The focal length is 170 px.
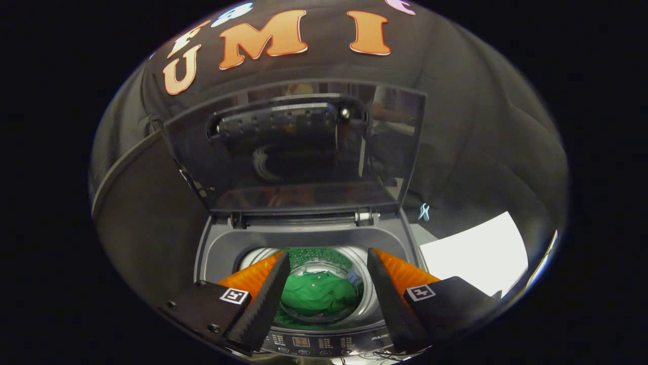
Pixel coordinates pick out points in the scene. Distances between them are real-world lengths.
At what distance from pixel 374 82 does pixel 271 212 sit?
11.27 inches

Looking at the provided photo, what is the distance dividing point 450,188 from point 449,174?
10.2cm

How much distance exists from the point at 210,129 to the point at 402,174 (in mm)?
303

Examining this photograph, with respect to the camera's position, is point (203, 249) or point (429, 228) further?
point (429, 228)

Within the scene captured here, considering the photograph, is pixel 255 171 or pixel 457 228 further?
pixel 457 228

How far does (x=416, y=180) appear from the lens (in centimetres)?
86.1

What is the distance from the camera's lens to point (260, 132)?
183mm

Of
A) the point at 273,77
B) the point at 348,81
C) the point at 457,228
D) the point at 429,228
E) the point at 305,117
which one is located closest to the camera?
the point at 348,81

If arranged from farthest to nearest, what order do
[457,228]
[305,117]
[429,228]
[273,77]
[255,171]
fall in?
[429,228], [457,228], [273,77], [255,171], [305,117]

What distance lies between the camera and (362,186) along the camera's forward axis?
0.265 metres

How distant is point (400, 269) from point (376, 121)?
0.608 ft

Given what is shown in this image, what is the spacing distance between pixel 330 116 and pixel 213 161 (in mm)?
191

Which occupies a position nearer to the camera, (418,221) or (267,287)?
(267,287)

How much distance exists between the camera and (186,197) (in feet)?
0.860

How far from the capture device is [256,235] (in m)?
0.298

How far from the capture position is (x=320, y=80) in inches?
5.66

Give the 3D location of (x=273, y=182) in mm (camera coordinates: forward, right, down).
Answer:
(248, -86, -12)

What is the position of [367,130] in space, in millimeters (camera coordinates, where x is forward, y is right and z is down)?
(193, 50, -86)

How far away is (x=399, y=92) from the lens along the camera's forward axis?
153 mm

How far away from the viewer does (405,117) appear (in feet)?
0.590

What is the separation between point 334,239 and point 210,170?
0.883ft

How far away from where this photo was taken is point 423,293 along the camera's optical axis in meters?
0.060

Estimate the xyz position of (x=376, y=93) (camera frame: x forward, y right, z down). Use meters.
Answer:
(0.156, 0.056, -0.128)
